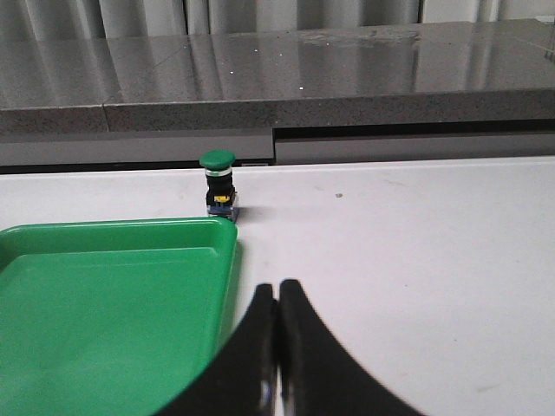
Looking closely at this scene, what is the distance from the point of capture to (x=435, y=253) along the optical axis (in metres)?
0.415

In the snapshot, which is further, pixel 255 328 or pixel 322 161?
pixel 322 161

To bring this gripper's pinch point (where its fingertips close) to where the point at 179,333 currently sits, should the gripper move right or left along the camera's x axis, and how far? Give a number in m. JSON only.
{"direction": "left", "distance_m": 0.078}

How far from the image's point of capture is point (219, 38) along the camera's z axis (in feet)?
3.391

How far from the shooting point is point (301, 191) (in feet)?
1.765

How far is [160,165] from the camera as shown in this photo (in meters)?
0.631

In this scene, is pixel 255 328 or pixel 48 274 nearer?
pixel 255 328

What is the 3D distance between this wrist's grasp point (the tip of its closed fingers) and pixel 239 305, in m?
0.258

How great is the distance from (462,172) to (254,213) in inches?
10.98

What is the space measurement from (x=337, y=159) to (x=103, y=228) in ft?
1.079

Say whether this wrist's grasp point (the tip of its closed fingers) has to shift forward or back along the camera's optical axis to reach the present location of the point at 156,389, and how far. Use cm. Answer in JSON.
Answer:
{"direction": "forward", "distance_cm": 18.0}

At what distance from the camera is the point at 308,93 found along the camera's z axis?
1.894 ft

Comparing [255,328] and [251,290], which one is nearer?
[255,328]

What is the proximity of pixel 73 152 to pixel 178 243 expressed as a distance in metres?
0.287

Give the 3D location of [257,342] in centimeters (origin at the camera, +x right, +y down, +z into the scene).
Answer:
(-0.3, 2.8, 8.2)

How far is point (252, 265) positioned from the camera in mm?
413

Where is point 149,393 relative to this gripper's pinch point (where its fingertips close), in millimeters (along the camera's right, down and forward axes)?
(-88, 102, 177)

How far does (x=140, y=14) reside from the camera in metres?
1.186

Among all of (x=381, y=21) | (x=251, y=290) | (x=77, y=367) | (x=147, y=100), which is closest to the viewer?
(x=77, y=367)

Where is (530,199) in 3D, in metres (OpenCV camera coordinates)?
(0.292, 0.002, 0.492)

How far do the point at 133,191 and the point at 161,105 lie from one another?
12.1 cm

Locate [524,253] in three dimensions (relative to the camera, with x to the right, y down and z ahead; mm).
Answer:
(236, 53, 408)

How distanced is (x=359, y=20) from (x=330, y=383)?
3.976ft

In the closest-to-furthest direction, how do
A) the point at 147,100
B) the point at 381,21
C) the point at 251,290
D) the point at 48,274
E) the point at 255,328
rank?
the point at 255,328 < the point at 251,290 < the point at 48,274 < the point at 147,100 < the point at 381,21

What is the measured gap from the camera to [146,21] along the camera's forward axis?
3.848ft

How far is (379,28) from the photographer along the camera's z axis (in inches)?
41.39

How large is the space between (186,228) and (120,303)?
9.8 cm
